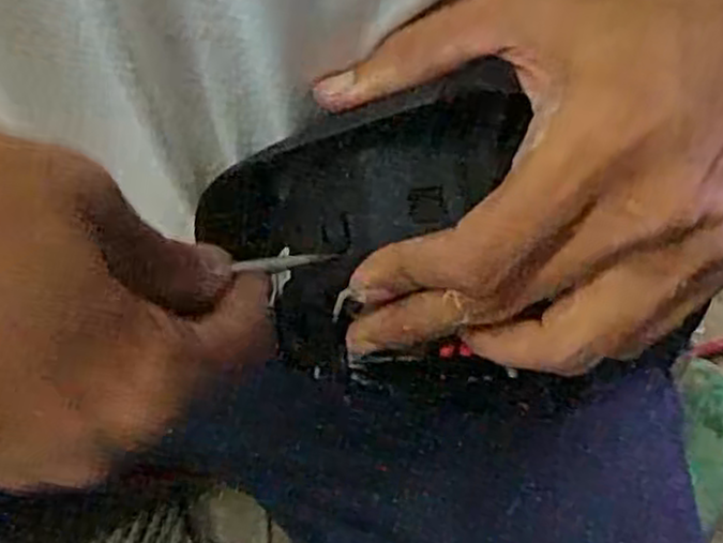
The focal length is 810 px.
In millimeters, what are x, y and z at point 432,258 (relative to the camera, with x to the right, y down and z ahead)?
(20, -3, 239)

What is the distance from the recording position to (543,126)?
0.23 meters

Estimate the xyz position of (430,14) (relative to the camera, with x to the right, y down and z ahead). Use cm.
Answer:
(2.0, -7.8, 26.7)

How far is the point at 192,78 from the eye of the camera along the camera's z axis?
0.926ft

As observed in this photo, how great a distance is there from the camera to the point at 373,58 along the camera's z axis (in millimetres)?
273

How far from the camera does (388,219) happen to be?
0.918ft

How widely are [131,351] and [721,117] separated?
0.17 m

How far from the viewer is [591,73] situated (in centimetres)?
23.1

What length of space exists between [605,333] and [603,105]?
66mm

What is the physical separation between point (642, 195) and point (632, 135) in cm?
1.6

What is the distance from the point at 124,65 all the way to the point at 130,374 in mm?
136

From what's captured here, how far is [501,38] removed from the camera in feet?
0.85

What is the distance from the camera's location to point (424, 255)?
9.51 inches

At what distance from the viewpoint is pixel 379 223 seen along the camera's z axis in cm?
28.0

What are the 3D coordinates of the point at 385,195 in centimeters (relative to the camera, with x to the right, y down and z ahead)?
(0.7, -2.4, 28.1)

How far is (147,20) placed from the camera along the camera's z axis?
262 millimetres
